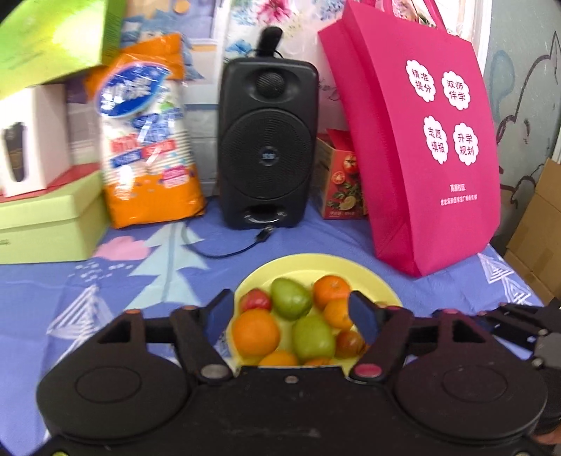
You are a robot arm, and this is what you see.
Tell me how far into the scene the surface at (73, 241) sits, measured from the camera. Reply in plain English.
Depth: 24.5 centimetres.
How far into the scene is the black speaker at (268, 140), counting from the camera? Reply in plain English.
The black speaker at (268, 140) sits about 30.2 centimetres away.
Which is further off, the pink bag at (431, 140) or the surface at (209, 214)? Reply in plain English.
That's the surface at (209, 214).
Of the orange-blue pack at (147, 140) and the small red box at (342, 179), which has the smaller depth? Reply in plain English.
Going with the orange-blue pack.
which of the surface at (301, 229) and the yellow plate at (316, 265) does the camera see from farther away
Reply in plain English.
The surface at (301, 229), I'd say.
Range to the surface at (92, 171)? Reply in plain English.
About 29.5 centimetres from the camera.
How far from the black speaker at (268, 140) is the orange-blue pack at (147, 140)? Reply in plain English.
Around 16.3 centimetres.
